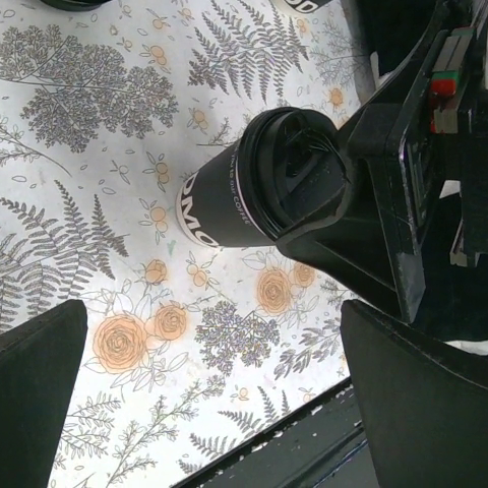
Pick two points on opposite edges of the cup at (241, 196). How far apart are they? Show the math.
Actual span ≈ 13.2 cm
Edge pixels: (188, 235), (335, 129)
Span in pixels = √((335 - 188)² + (235 - 129)²) = 181 px
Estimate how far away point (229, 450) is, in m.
0.350
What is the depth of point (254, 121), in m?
0.258
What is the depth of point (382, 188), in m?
0.136
